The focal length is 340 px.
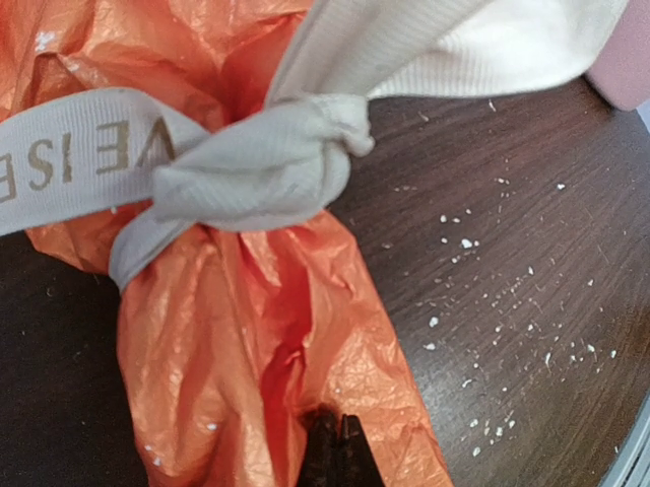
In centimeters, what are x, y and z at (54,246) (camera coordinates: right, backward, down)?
(-7.6, -7.2, -0.2)

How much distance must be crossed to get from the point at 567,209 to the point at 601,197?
0.212ft

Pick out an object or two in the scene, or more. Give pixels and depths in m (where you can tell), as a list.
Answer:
- cream ribbon (254,167): 0.051 m
- orange paper (254,335)

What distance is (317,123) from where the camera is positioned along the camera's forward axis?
0.160 ft

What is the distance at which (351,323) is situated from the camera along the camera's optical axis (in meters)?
0.09

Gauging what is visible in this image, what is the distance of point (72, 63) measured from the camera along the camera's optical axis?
5.2 cm

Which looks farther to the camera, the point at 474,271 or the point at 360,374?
the point at 474,271

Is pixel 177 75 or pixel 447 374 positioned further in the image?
pixel 447 374

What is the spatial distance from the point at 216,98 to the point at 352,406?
89 mm

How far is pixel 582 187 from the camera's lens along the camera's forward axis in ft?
0.65

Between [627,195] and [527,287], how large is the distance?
19.9 centimetres

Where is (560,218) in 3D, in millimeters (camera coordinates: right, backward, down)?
(137, -176, -21)

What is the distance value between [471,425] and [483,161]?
0.13 meters

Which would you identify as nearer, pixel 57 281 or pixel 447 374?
pixel 57 281

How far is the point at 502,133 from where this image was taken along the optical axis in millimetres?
177

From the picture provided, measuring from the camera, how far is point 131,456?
3.26 inches

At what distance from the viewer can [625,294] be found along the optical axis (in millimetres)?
186

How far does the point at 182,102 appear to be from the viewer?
6.6 cm
